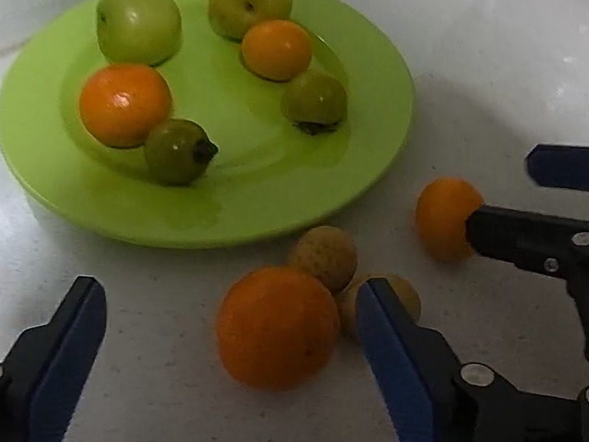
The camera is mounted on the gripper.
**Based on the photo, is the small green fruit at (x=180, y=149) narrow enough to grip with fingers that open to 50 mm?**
yes

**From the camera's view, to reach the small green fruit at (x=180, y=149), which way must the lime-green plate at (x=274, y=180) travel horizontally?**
left

